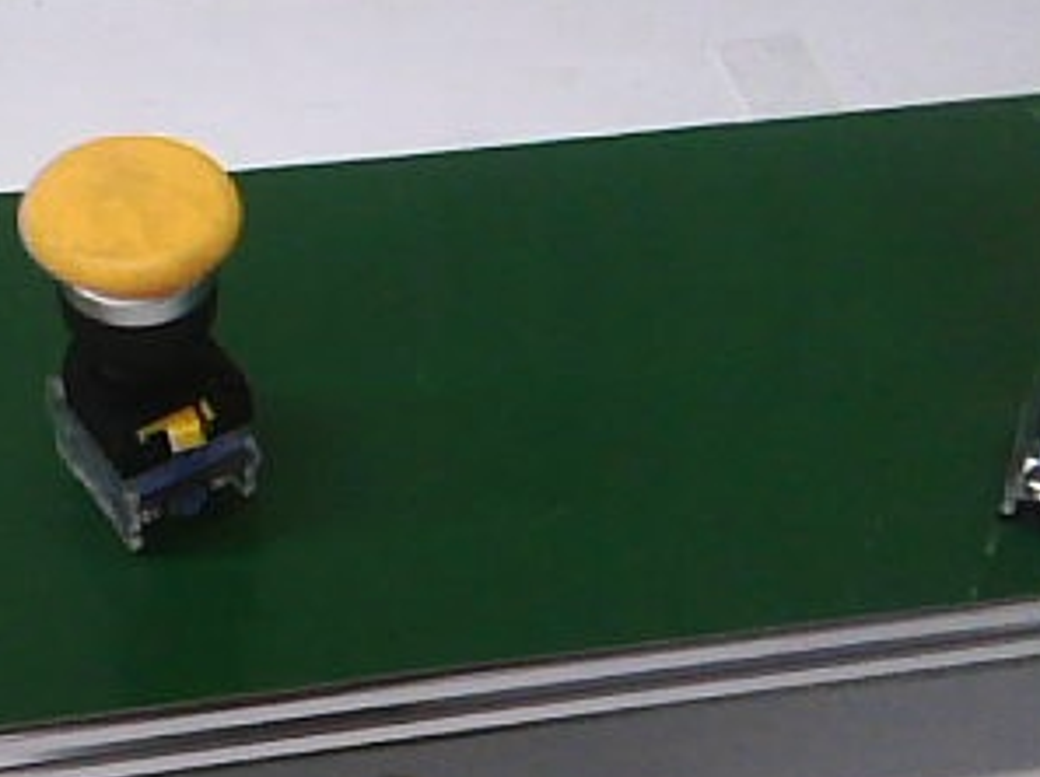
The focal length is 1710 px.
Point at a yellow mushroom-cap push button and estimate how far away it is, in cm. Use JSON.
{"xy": [131, 222], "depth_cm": 29.5}
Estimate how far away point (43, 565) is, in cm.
33.7
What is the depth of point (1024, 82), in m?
0.55
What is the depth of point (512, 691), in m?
0.33
